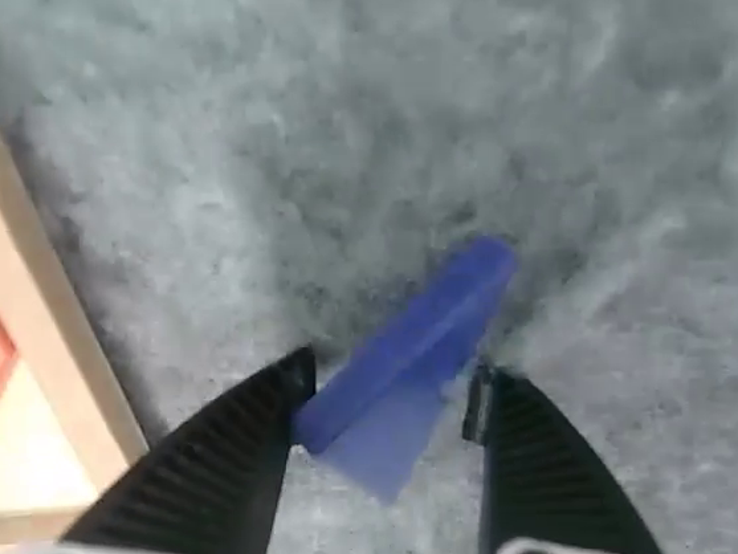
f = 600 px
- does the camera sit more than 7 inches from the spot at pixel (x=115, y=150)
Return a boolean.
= False
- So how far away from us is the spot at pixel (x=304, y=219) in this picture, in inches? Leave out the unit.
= 4.1
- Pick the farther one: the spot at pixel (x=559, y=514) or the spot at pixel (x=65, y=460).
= spot at pixel (x=65, y=460)
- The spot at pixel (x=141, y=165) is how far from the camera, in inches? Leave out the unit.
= 3.9
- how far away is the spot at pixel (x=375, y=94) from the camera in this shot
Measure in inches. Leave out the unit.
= 3.6
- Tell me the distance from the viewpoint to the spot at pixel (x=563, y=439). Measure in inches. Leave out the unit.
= 3.9
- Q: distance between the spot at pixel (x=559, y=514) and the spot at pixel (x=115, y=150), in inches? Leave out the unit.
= 3.4
